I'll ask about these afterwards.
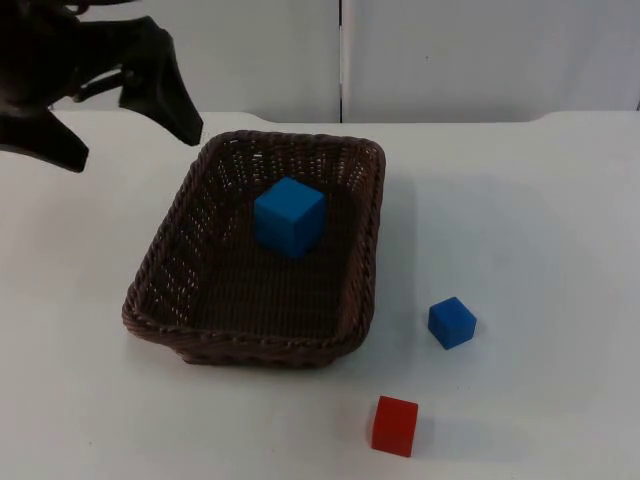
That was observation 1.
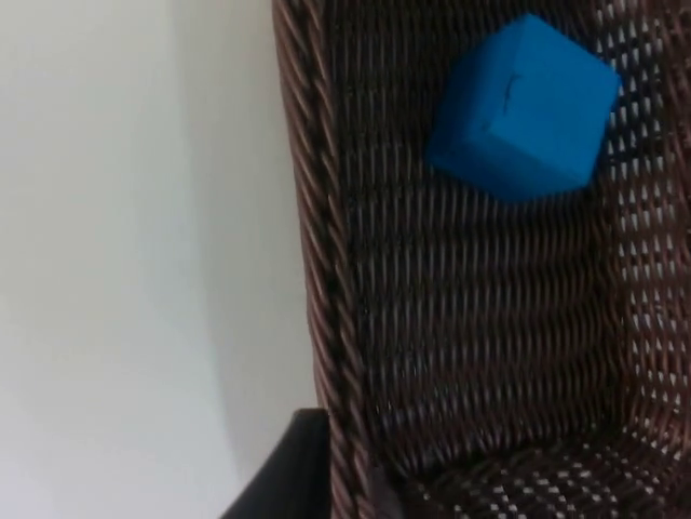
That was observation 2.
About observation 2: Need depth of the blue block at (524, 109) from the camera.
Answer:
roughly 0.251 m
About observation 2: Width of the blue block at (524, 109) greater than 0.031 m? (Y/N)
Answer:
Y
